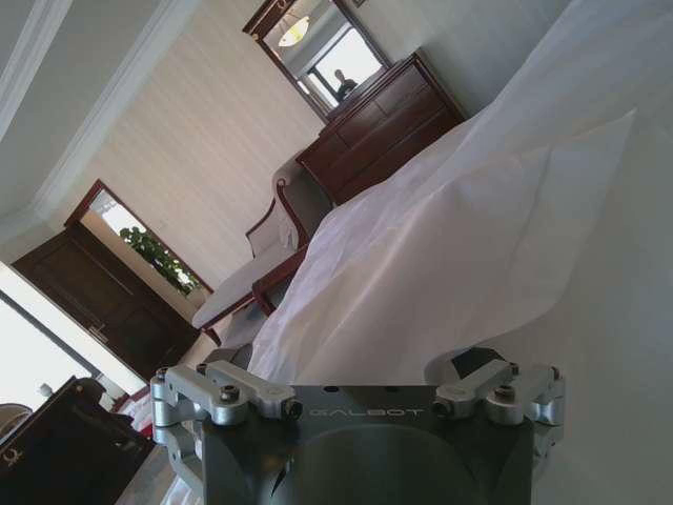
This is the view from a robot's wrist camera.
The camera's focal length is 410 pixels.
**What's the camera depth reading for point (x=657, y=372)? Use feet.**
0.7

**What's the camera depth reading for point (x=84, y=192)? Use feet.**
14.5

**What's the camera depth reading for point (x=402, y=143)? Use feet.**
9.6

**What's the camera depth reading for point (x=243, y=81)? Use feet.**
11.3

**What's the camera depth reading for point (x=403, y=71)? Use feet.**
8.8

